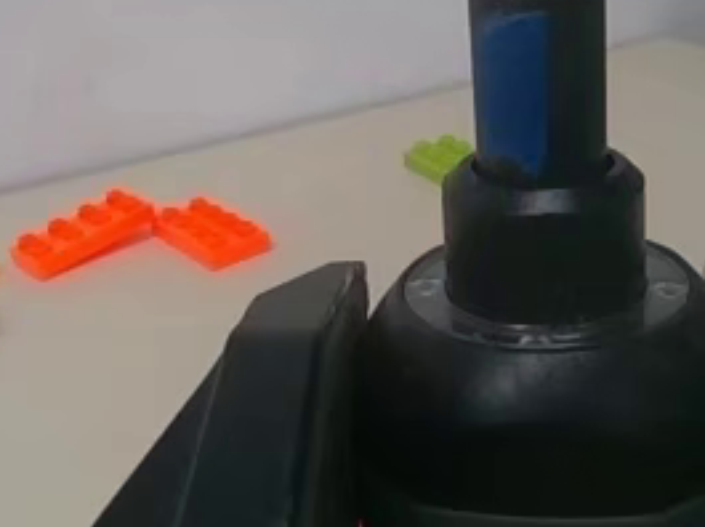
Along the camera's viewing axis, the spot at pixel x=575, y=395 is 7.7 centimetres out.
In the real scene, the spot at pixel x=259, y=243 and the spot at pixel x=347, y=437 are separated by 41.8 centimetres, point to point.
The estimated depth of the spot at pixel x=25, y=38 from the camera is 60.0 centimetres.
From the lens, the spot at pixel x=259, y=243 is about 49.9 centimetres away.
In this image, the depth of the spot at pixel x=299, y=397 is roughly 7.3 centimetres.
